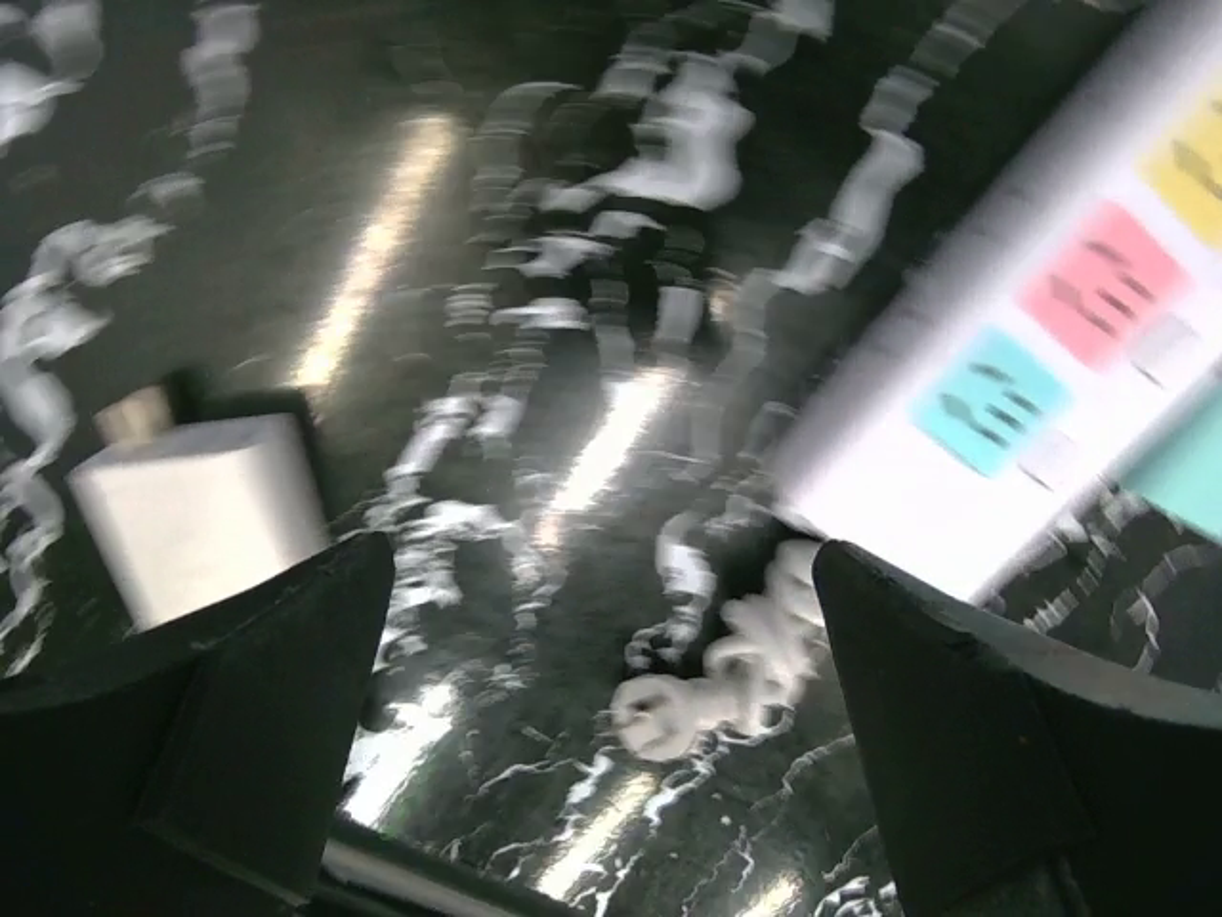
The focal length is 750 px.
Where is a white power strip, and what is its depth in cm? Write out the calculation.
Position in the image: (1054, 339)
Edges: (963, 228), (1180, 415)
Size in pixels = √((1180 - 963)² + (415 - 228)²) = 286 px
Physical size ≈ 8.7 cm
Depth = focal length × physical size / size in pixels = 750 × 8.7 / 286 = 22.8 cm
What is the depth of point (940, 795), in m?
0.096
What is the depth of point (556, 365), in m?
0.239
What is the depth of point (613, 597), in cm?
27.4
